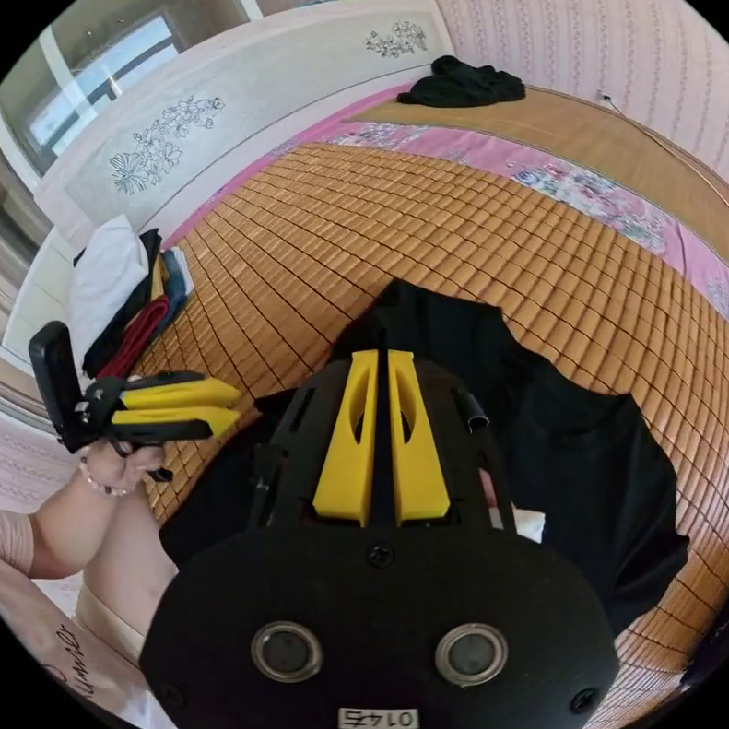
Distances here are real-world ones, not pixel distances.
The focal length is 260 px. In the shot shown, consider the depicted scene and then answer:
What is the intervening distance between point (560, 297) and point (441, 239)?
174 mm

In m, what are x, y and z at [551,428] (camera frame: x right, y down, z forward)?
(0.173, 0.061, 0.199)

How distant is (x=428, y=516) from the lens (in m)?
0.057

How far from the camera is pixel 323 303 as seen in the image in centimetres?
32.7

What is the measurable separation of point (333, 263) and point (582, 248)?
1.174ft

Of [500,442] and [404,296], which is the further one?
[404,296]

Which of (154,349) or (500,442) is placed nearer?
(500,442)

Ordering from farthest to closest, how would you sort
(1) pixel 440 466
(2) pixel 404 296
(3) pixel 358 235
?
(3) pixel 358 235 > (2) pixel 404 296 > (1) pixel 440 466

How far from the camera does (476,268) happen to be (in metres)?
0.286

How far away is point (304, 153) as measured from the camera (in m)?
0.593

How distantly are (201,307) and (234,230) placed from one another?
0.698 feet

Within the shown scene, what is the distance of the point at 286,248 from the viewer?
0.404 metres

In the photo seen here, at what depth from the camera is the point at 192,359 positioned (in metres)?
0.368

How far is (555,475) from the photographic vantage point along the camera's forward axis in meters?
0.183

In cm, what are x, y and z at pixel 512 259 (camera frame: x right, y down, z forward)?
(18.7, -13.2, 27.7)

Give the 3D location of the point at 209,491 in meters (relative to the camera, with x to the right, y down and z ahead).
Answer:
(-0.191, 0.156, 0.267)

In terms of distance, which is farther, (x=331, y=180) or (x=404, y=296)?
(x=331, y=180)

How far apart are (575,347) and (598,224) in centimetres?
24.5

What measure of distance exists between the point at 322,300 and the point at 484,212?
0.275 metres

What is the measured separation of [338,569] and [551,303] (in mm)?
315

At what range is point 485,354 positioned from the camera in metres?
0.243

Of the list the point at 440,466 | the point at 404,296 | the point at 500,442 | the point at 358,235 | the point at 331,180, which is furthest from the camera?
the point at 331,180

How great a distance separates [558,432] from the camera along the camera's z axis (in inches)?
7.68
